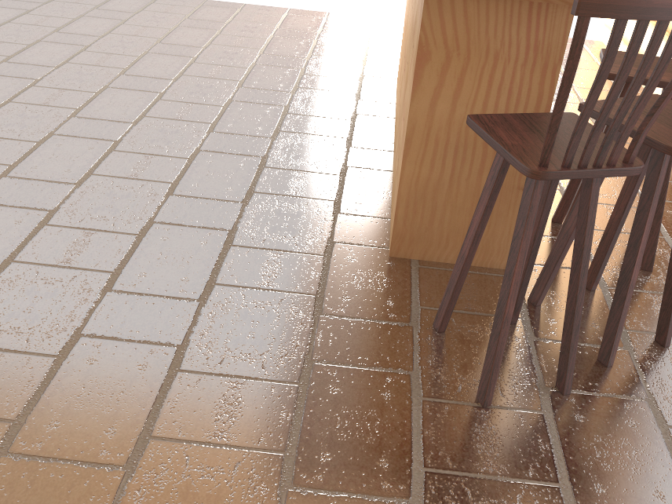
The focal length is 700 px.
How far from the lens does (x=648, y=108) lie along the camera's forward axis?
7.83ft

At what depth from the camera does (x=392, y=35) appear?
6.27m

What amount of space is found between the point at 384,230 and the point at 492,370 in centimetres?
116

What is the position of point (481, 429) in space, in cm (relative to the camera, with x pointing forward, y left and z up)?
(221, -46, -57)

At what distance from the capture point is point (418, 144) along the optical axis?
2774mm

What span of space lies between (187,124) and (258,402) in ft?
7.74

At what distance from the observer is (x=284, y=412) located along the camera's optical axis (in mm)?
2213

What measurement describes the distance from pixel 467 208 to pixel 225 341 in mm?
1145

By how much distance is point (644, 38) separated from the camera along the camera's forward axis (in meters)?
5.42

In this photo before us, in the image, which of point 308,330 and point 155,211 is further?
point 155,211

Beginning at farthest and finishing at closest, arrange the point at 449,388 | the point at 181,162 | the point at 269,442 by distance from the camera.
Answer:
the point at 181,162 → the point at 449,388 → the point at 269,442

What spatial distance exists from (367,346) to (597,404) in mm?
813

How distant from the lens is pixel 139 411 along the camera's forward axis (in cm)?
217

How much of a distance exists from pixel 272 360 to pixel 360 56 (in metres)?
3.78

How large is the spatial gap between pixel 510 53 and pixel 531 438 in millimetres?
1371

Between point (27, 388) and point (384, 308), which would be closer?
point (27, 388)

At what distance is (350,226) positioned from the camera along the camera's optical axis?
3261mm

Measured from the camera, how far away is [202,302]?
2.67 meters

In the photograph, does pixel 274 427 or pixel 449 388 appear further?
pixel 449 388

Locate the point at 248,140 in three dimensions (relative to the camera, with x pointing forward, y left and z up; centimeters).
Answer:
(401, 50, 64)

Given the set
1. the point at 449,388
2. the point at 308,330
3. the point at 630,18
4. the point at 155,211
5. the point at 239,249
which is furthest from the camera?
the point at 155,211

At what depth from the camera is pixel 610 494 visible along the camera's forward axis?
203cm

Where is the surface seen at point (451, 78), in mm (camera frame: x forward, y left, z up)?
(2624, -438, 654)
